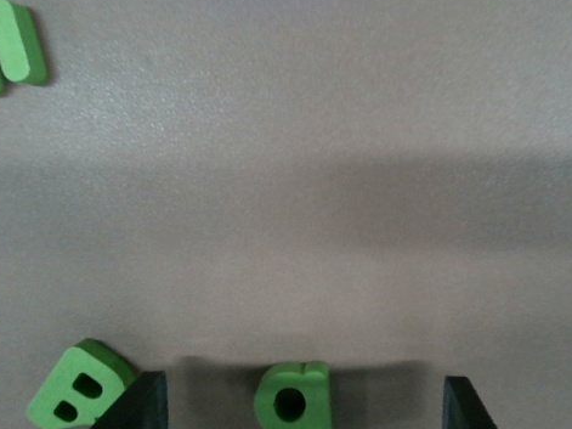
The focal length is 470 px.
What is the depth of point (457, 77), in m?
0.144
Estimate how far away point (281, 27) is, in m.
0.142
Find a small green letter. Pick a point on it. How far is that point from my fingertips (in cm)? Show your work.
Where the fingertips would meet: at (305, 398), depth ≈ 16.4 cm
Small green letter: at (292, 404), depth ≈ 15.8 cm
Forward = object depth - fingertip depth = 15.8 - 16.4 = -0.6 cm
Right of the fingertips ≈ -0.4 cm
Down from the fingertips ≈ 0.0 cm
Distance = √(forward² + right² + down²) = √((-0.6)² + (-0.4)² + 0.0²) = 0.7 cm
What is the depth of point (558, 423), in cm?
16.0
